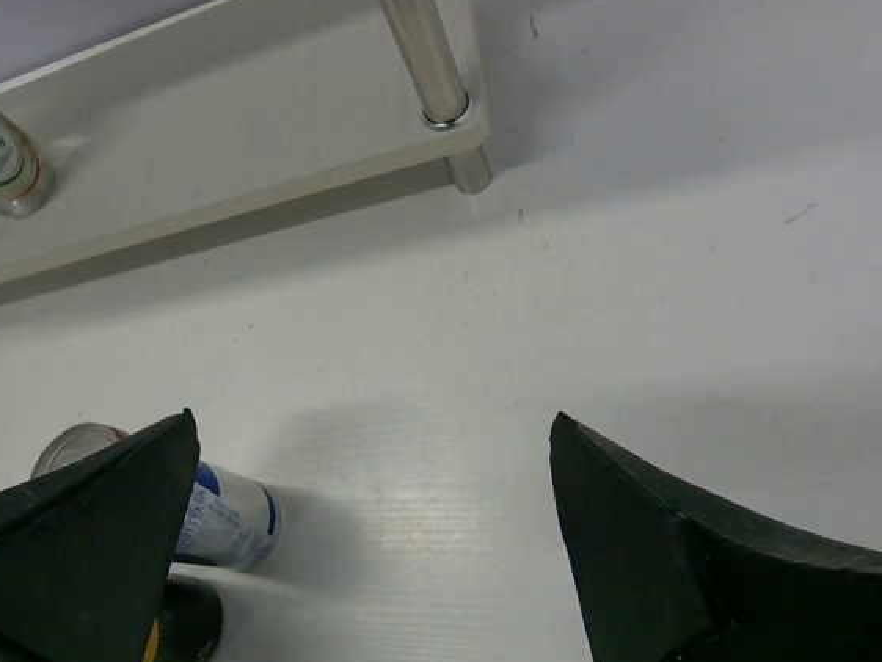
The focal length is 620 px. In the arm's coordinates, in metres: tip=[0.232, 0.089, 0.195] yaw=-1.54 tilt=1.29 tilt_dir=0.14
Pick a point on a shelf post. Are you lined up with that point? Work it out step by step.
Shelf post: pixel (427, 54)
Where the gripper would land if lowered vertically: (522, 528)
Error right in the picture ≈ -0.010 m
Error up in the picture ≈ 0.217 m
Picture right, in the arm's axes = (cos(yaw), sin(yaw)) = (cos(-1.54), sin(-1.54)) = (0.031, -1.000)
Picture up, in the arm's axes = (-sin(yaw), cos(yaw)) = (1.000, 0.031)
Move = error right × picture right + error up × picture up = -0.010 × (0.031, -1.000) + 0.217 × (1.000, 0.031) = (0.217, 0.017) m
Goal = tip + move = (0.232, 0.089) + (0.217, 0.017) = (0.449, 0.106) m
Length of the move = √(0.217² + 0.017²) = 0.218 m
Lined up (within 0.02 m)? 0.218 ≥ 0.02, so no
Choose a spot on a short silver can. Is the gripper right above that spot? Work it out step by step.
Short silver can: pixel (231, 516)
Where the gripper would land if lowered vertically: (522, 528)
Error right in the picture ≈ -0.138 m
Error up in the picture ≈ 0.004 m
Picture right, in the arm's axes = (cos(yaw), sin(yaw)) = (cos(-1.54), sin(-1.54)) = (0.031, -1.000)
Picture up, in the arm's axes = (-sin(yaw), cos(yaw)) = (1.000, 0.031)
Move = error right × picture right + error up × picture up = -0.138 × (0.031, -1.000) + 0.004 × (1.000, 0.031) = (0.000, 0.138) m
Goal = tip + move = (0.232, 0.089) + (0.000, 0.138) = (0.232, 0.227) m
Length of the move = √(0.000² + 0.138²) = 0.138 m
Lined up (within 0.02 m)? 0.138 ≥ 0.02, so no
